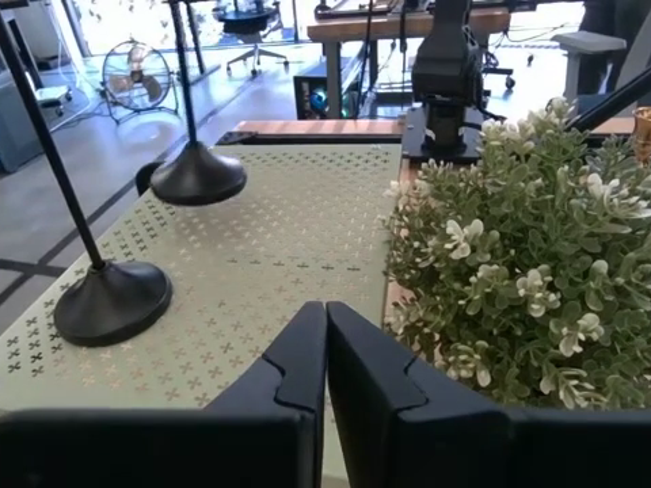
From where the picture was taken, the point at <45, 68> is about 187 in away.
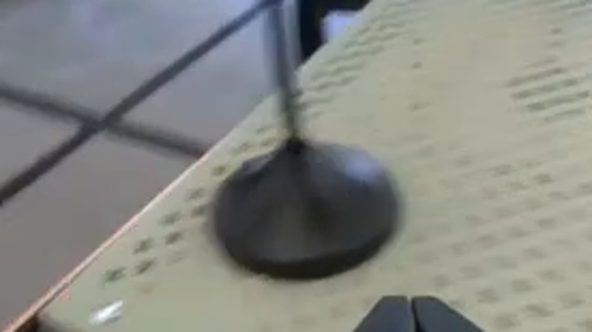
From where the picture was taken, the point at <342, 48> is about 15 in away.
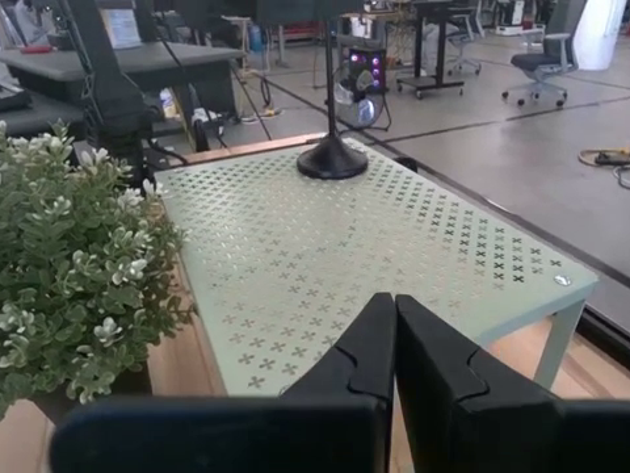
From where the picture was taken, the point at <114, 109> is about 25 in away.
